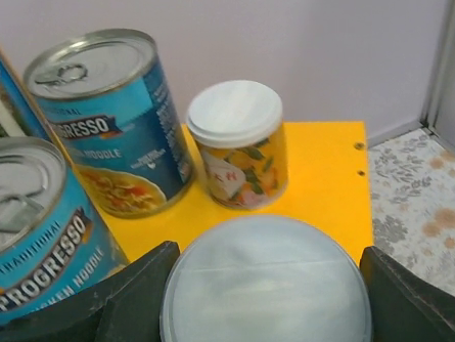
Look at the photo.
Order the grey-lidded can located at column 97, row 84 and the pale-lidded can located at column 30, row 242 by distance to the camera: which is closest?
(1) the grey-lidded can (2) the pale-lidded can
2
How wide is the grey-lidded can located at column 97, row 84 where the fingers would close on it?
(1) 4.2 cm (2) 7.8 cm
2
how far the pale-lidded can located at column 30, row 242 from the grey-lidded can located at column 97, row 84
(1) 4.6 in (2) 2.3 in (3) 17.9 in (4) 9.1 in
1
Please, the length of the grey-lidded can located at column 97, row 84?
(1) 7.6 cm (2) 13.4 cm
2
